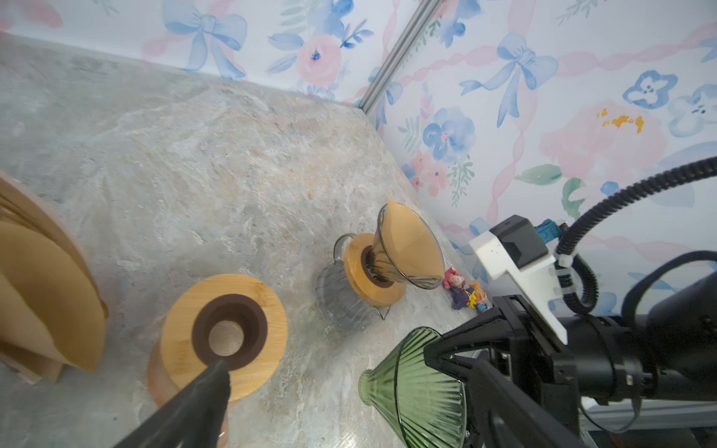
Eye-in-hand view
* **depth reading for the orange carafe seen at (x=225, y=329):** 9.2 inches
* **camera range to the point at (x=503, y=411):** 2.9 inches
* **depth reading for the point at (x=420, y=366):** 9.9 inches
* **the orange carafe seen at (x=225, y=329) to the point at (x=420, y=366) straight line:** 7.5 inches
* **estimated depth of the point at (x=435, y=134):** 29.5 inches
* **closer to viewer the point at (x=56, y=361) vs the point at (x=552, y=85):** the point at (x=56, y=361)
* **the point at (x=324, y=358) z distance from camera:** 13.9 inches
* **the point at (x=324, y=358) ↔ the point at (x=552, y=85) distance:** 27.4 inches
